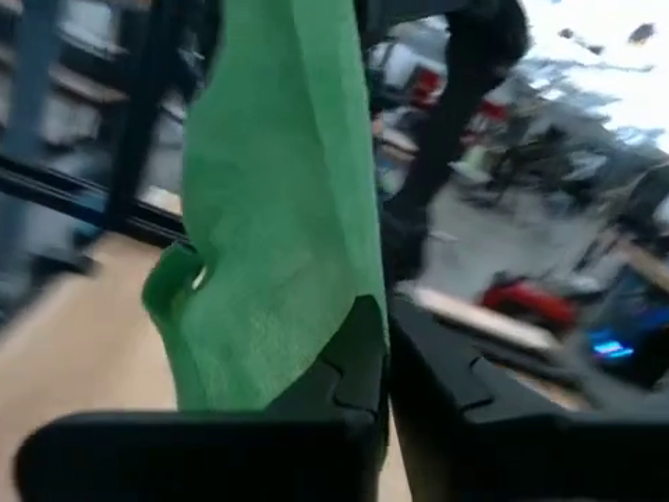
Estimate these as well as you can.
The spot at (x=403, y=421) to the spot at (x=612, y=227), how far?
1) 863 centimeters
2) 428 centimeters
Answer: 2
Quick one: depth of the spot at (x=654, y=120)?
1) 609 centimeters
2) 381 centimeters
Answer: 2
How distant is the spot at (x=340, y=400) from the spot at (x=441, y=278)?
1) 1925 centimeters
2) 576 centimeters
3) 315 centimeters
4) 1053 centimeters
Answer: 3
How far away does the spot at (x=340, y=400) sit from the point where this was shot?
1) 6 centimeters
2) 13 centimeters
Answer: 1
Checking: how far is the spot at (x=612, y=227) from my camera right now?
1) 370 centimeters
2) 740 centimeters
Answer: 1
what's the real distance the spot at (x=654, y=120) to the spot at (x=537, y=123)
1) 43 centimeters
2) 202 centimeters
3) 93 centimeters
4) 20 centimeters
Answer: 3
From the camera's point of view, is the spot at (x=537, y=123) more than 290 centimeters away?
1) No
2) Yes
Answer: 2
So how far away from us is the spot at (x=403, y=421) in this picture?
1) 9 centimeters
2) 4 centimeters
3) 2 centimeters
Answer: 1
